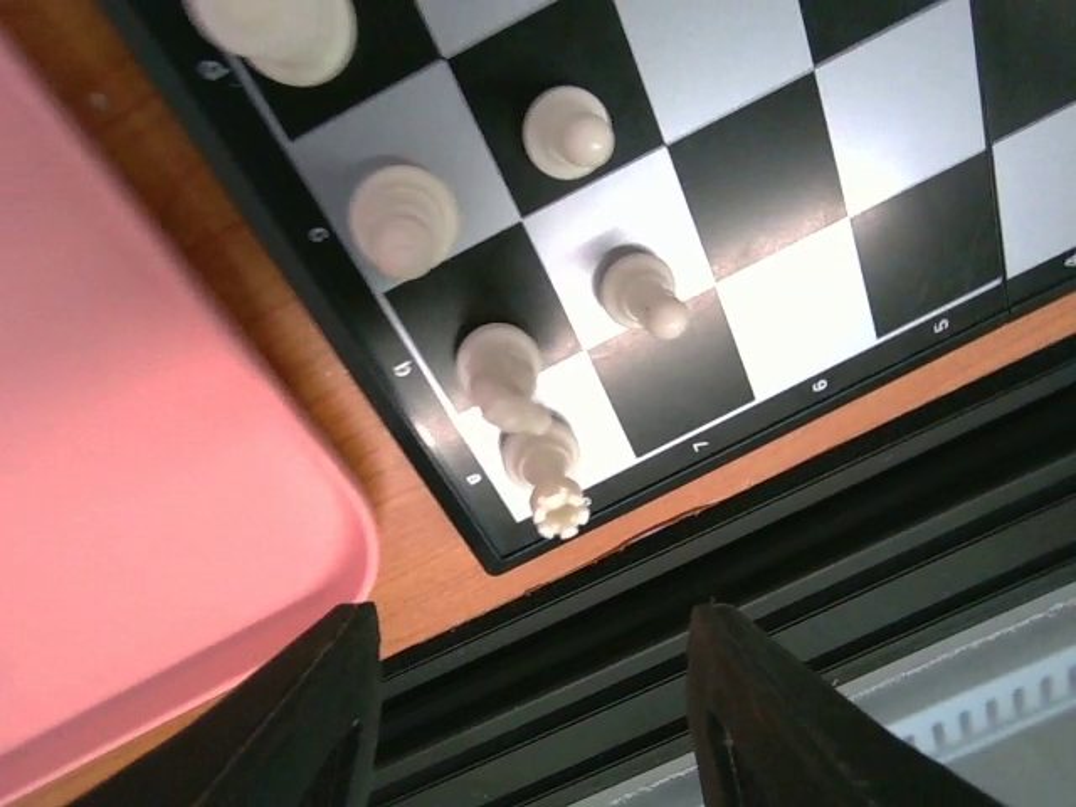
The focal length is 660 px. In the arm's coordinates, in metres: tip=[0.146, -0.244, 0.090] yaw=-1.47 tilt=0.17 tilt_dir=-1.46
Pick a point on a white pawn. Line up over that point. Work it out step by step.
White pawn: pixel (569, 138)
Going straight down, the gripper lands at: (491, 448)
Gap right in the image ≈ 0.013 m
Gap up in the image ≈ 0.066 m
Image right, in the arm's axes = (cos(yaw), sin(yaw)) = (cos(-1.47), sin(-1.47)) = (0.101, -0.995)
Image up, in the arm's axes = (-sin(yaw), cos(yaw)) = (0.995, 0.101)
Move = gap right × image right + gap up × image up = 0.013 × (0.101, -0.995) + 0.066 × (0.995, 0.101) = (0.067, -0.006) m
Goal = tip + move = (0.146, -0.244) + (0.067, -0.006) = (0.213, -0.250) m
Distance to move = √(0.067² + (-0.006)²) = 0.067 m
Lined up before moving (within 0.02 m)? 0.067 ≥ 0.02, so no
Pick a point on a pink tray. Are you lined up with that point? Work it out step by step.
Pink tray: pixel (180, 525)
Going straight down, the gripper lands at: (491, 448)
Gap right in the image ≈ -0.077 m
Gap up in the image ≈ -0.022 m
Image right, in the arm's axes = (cos(yaw), sin(yaw)) = (cos(-1.47), sin(-1.47)) = (0.101, -0.995)
Image up, in the arm's axes = (-sin(yaw), cos(yaw)) = (0.995, 0.101)
Move = gap right × image right + gap up × image up = -0.077 × (0.101, -0.995) + (-0.022) × (0.995, 0.101) = (-0.030, 0.074) m
Goal = tip + move = (0.146, -0.244) + (-0.030, 0.074) = (0.116, -0.170) m
Distance to move = √((-0.030)² + 0.074²) = 0.080 m
Lined up (within 0.02 m)? 0.080 ≥ 0.02, so no
